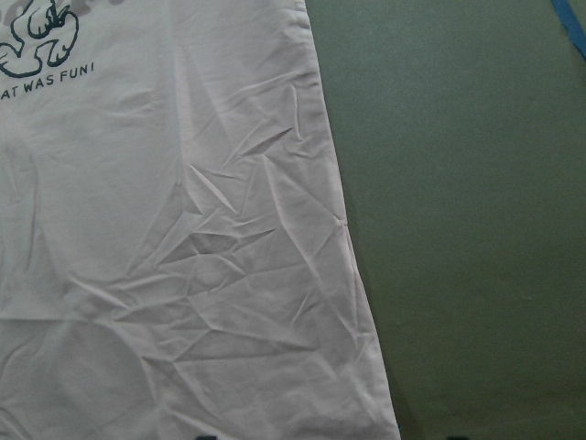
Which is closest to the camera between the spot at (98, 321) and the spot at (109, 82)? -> The spot at (98, 321)
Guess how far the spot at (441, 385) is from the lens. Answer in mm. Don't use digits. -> Two hundred thirty-eight millimetres
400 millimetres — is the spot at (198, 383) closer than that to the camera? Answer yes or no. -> Yes
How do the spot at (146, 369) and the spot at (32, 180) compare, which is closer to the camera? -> The spot at (146, 369)
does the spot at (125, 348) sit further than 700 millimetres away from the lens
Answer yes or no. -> No
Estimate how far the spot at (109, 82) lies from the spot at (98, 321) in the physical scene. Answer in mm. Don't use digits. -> One hundred ninety-three millimetres
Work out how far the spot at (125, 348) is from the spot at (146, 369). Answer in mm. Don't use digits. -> Twenty-one millimetres
